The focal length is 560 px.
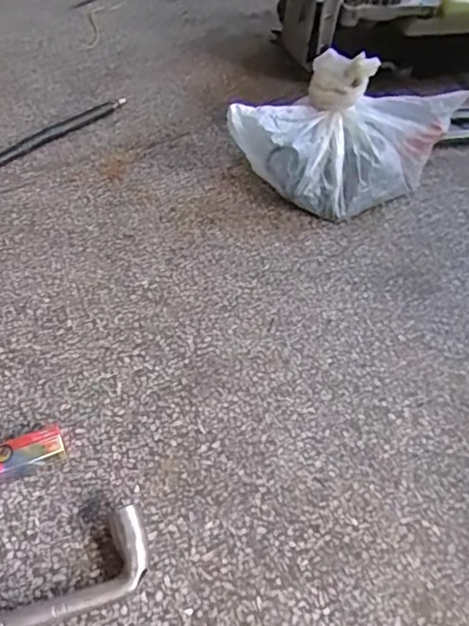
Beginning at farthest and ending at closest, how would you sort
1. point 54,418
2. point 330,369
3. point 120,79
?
1. point 120,79
2. point 330,369
3. point 54,418

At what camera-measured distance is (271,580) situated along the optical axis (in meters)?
0.445

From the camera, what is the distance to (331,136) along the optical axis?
2.210ft

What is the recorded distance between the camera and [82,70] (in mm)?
882

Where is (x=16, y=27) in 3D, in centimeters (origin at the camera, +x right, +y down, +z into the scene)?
(-40.5, -53.1, 97.6)

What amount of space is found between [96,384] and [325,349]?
23.2cm

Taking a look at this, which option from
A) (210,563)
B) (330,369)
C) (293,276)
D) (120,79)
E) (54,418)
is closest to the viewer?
(210,563)

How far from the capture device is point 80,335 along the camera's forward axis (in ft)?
1.863

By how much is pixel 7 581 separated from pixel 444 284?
1.710ft

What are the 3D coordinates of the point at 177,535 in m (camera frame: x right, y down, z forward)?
(-0.047, 0.181, 0.459)

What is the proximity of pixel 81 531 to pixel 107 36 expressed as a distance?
2.802 ft

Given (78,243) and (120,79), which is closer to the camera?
(78,243)

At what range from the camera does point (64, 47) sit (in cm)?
94.7

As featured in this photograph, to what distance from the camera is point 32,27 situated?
3.202 ft

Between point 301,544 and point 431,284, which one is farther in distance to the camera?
point 431,284

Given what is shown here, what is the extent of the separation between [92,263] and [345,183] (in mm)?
317

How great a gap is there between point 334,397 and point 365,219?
253 millimetres

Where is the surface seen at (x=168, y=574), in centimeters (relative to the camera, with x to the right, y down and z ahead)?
(-5.3, 20.4, 44.0)

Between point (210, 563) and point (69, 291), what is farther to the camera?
point (69, 291)

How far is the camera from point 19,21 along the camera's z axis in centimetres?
98.5

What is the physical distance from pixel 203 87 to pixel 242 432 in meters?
0.583

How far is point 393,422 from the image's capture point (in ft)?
1.753

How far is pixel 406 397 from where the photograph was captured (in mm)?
552
